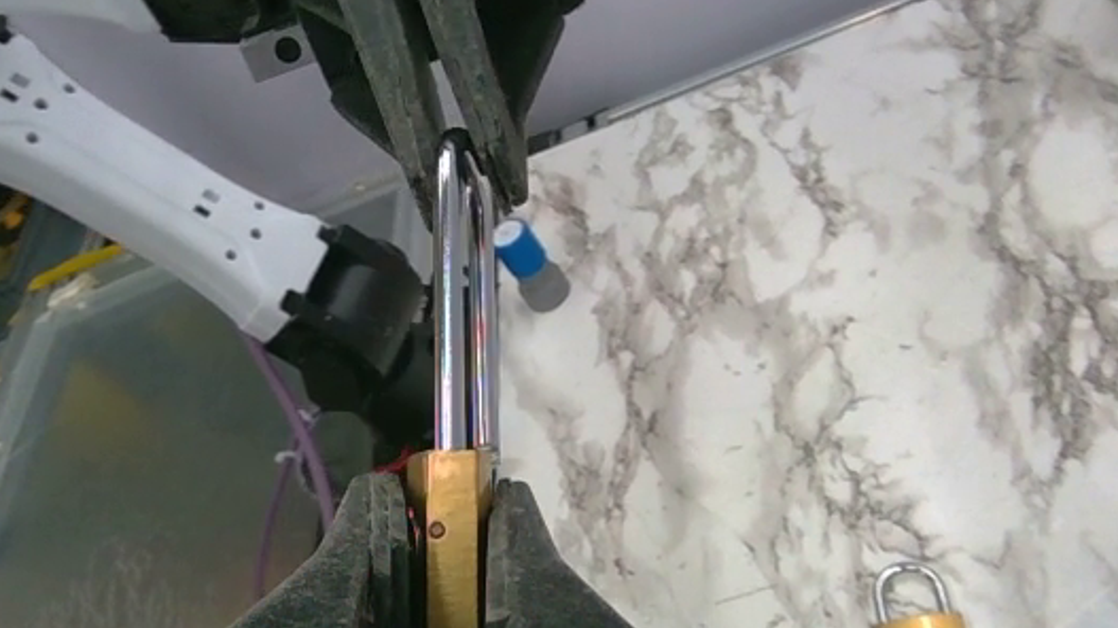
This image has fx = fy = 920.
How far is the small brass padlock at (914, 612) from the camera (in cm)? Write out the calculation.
Physical size ≈ 3.2 cm
Edges: (875, 616), (951, 610)
Apparent size = √((951 − 875)² + (616 − 610)²) = 76 px
Distance from the camera = focal length × physical size / apparent size = 920 × 3.2 / 76 = 38.7 cm
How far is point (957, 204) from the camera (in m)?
0.52
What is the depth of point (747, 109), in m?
0.64
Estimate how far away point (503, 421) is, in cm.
58.9
